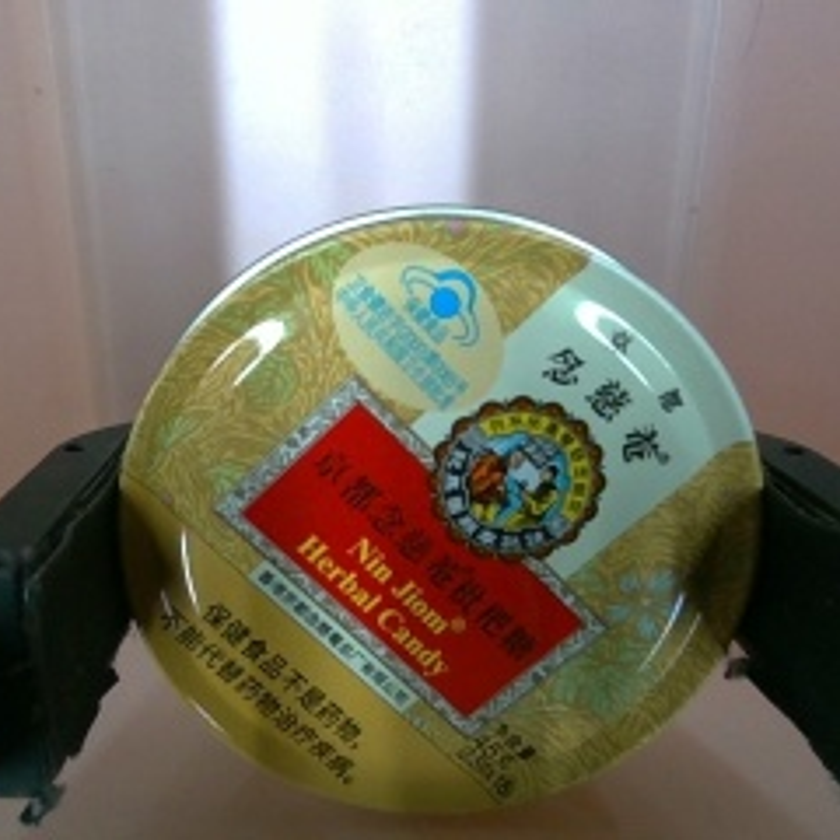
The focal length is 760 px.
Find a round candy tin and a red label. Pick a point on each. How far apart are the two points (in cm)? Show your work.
Round candy tin: at (442, 467), depth ≈ 6.9 cm
Red label: at (463, 614), depth ≈ 7.3 cm
Difference across the image ≈ 1.4 cm
Depth difference = 7.3 - 6.9 = 0.4 cm
Total distance = √(difference across the image² + depth difference²) = √(1.4² + 0.4²) = 1.5 cm
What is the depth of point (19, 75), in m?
0.164
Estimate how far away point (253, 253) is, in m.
0.177
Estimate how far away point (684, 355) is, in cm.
6.8
